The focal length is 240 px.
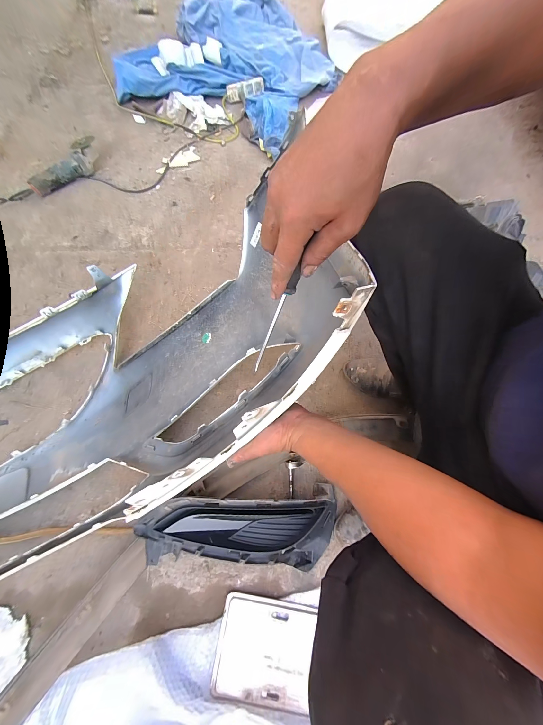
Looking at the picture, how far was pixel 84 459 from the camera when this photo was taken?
0.576 metres

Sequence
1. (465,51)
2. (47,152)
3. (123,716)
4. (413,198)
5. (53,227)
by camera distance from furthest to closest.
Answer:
(47,152), (53,227), (123,716), (413,198), (465,51)

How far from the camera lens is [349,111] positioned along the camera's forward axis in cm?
17.2

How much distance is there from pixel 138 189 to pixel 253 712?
1.476m

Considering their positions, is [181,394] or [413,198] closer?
[413,198]

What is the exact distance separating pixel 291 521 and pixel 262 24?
213.2 centimetres

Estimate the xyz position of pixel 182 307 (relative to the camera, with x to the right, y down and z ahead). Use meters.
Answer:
(-0.278, -0.173, 0.747)

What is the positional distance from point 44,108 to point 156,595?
6.572ft

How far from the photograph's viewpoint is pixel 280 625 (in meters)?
0.478

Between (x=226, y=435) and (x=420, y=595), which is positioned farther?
(x=226, y=435)

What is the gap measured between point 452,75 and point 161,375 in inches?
26.18

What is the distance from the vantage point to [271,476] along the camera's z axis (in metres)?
0.582

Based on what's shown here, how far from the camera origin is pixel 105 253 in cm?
82.8

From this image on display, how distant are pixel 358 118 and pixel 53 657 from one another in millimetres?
861

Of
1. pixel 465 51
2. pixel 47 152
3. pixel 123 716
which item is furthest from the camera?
pixel 47 152

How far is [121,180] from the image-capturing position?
0.956 metres

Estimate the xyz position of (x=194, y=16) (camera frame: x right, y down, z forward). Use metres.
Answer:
(-0.409, -1.827, 1.263)

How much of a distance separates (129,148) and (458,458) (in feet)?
4.984

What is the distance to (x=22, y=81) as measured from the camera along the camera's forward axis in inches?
47.71

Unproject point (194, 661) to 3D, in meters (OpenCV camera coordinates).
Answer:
(-0.147, 0.571, 0.457)

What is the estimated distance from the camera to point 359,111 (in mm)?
170

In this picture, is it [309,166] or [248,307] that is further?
[248,307]

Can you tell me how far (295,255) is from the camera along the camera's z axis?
0.233 metres
